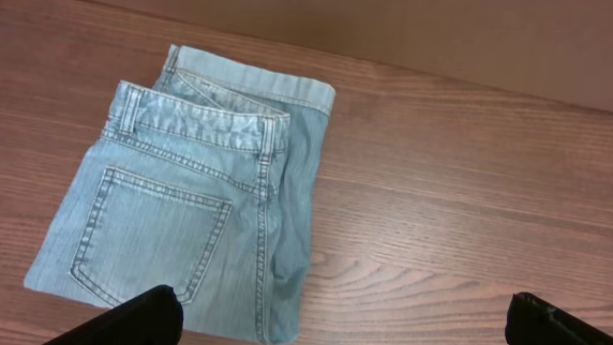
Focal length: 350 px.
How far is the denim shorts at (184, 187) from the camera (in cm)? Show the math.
Actual span ≈ 24.1 cm
Opposite edges: (83, 161), (310, 220)
Span in the image = √((310 - 83)² + (220 - 161)²) = 235 px
Distance = focal length · actual span / span in the image = 350 · 24.1 / 235 = 35.9 cm
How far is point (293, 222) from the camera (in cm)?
38.3
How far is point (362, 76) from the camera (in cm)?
45.3
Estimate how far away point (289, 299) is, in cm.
36.3
